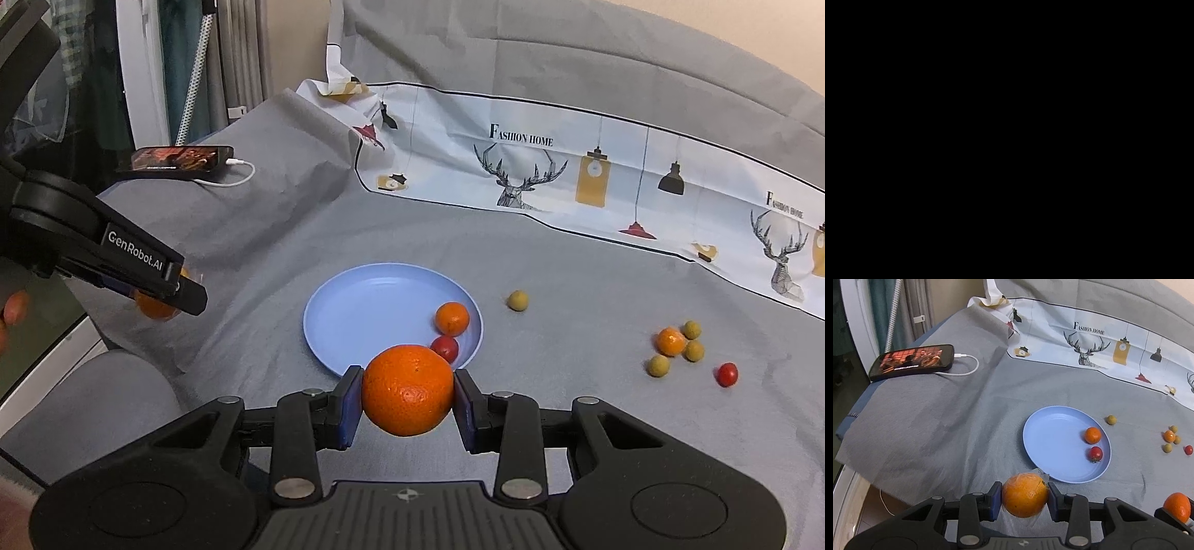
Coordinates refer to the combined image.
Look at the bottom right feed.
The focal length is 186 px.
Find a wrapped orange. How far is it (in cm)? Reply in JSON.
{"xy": [1025, 495], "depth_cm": 12.0}
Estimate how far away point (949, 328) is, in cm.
33.7
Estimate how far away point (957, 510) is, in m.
0.091
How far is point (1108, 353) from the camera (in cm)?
63.2
